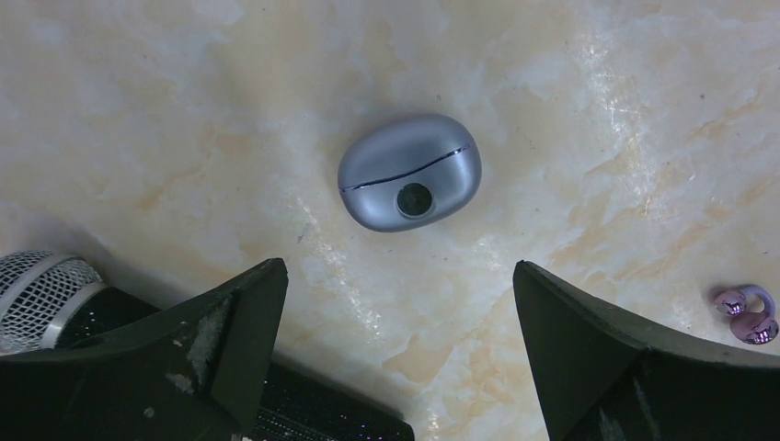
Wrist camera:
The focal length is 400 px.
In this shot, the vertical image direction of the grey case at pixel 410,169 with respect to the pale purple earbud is up.
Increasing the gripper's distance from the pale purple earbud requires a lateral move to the left.
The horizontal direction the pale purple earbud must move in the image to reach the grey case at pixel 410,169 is left.
